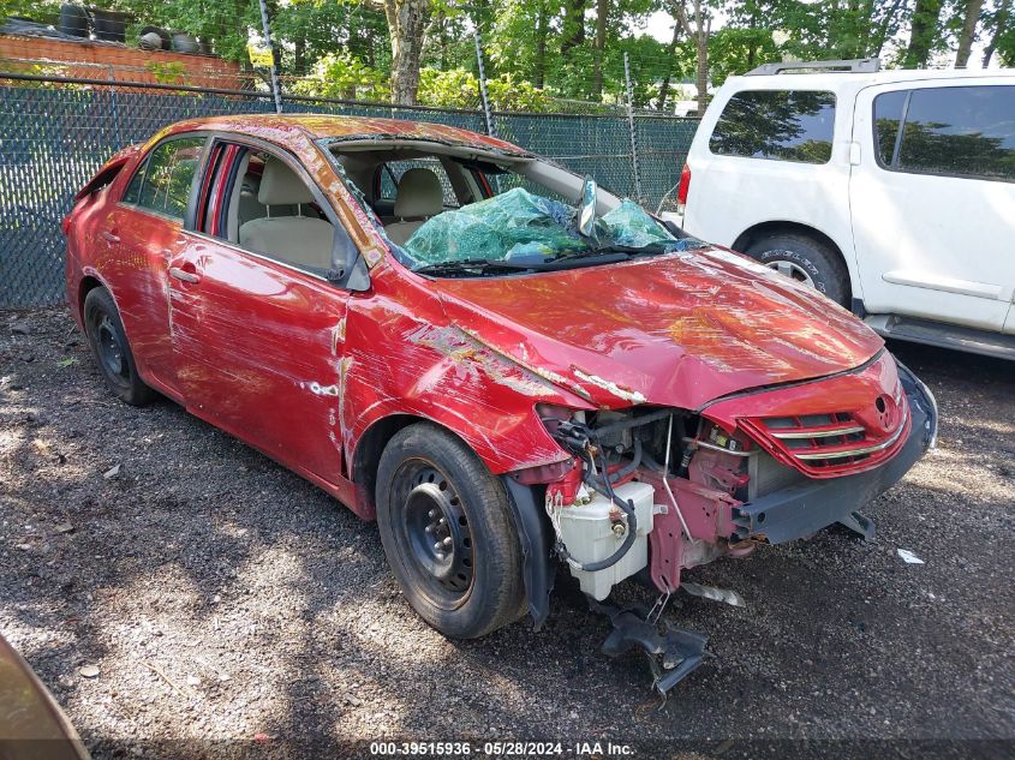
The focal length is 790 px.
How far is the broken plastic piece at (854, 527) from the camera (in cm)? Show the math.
Edges: (843, 518), (874, 538)
Real span ≈ 16.0 cm
Apparent span = √((874 − 843)² + (538 − 518)²) = 37 px
Depth = focal length × real span / apparent span = 790 × 16.0 / 37 = 341.6 cm
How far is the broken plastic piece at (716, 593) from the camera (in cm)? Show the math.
Edges: (680, 585), (744, 601)
Real span ≈ 24.5 cm
Apparent span = √((744 − 680)² + (601 − 585)²) = 66 px
Depth = focal length × real span / apparent span = 790 × 24.5 / 66 = 293.3 cm
